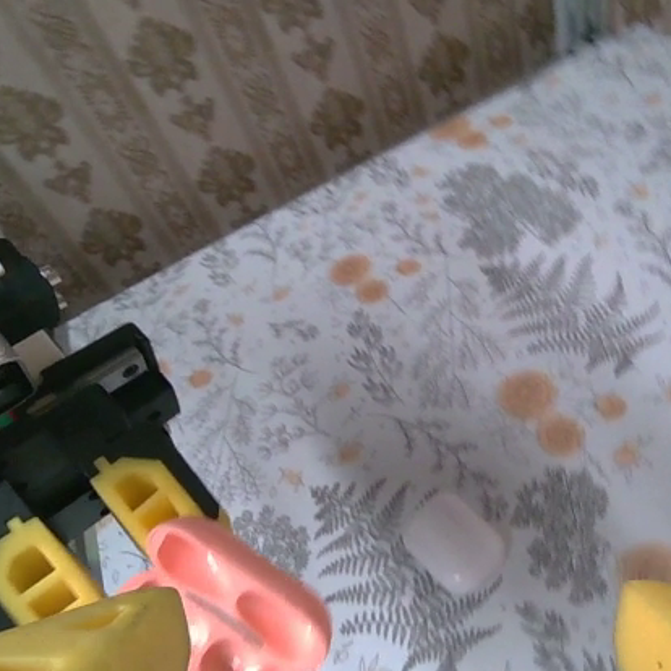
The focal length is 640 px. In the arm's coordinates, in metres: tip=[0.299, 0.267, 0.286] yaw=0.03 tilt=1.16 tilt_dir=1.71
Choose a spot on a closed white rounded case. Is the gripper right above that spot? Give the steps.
Closed white rounded case: pixel (454, 540)
Where the gripper would land: below the picture
Error right in the picture ~ -0.028 m
Error up in the picture ~ 0.132 m
Picture right, in the arm's axes = (cos(yaw), sin(yaw)) = (cos(0.03), sin(0.03)) = (1.000, 0.030)
Picture up, in the arm's axes = (-sin(yaw), cos(yaw)) = (-0.030, 1.000)
Move = error right * picture right + error up * picture up = -0.028 * (1.000, 0.030) + 0.132 * (-0.030, 1.000) = (-0.032, 0.131) m
Goal = tip + move = (0.299, 0.267) + (-0.032, 0.131) = (0.267, 0.398) m
Length of the move = sqrt((-0.032)**2 + 0.131**2) = 0.135 m
Lined up (within 0.02 m)? 0.135 >= 0.02, so no
